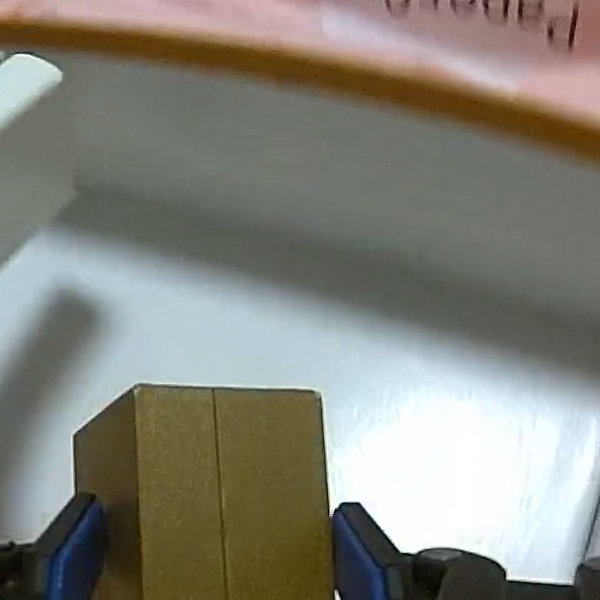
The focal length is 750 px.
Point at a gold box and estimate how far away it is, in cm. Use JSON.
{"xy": [208, 484], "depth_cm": 13.1}
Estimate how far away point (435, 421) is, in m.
0.268
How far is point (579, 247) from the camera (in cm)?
22.7
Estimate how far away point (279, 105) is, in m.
0.233
